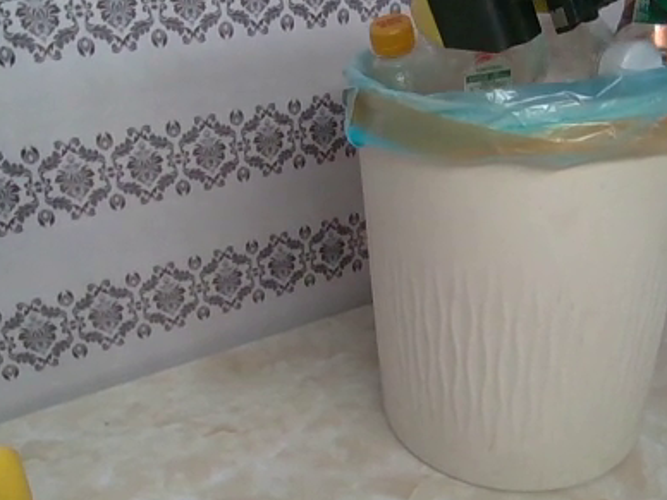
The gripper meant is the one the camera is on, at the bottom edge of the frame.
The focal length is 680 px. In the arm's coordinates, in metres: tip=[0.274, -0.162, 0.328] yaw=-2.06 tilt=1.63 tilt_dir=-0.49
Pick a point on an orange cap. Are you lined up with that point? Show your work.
Orange cap: pixel (391, 31)
Where the gripper would land if lowered straight down: below the image
Error right in the image ≈ 0.017 m
Error up in the image ≈ 0.390 m
Image right, in the arm's axes = (cos(yaw), sin(yaw)) = (cos(-2.06), sin(-2.06)) = (-0.470, -0.883)
Image up, in the arm's axes = (-sin(yaw), cos(yaw)) = (0.883, -0.470)
Move = error right × image right + error up × image up = 0.017 × (-0.470, -0.883) + 0.390 × (0.883, -0.470) = (0.336, -0.198) m
Goal = tip + move = (0.274, -0.162) + (0.336, -0.198) = (0.610, -0.360) m
Length of the move = √(0.336² + (-0.198)²) = 0.390 m
Lined up (within 0.02 m)? 0.390 ≥ 0.02, so no
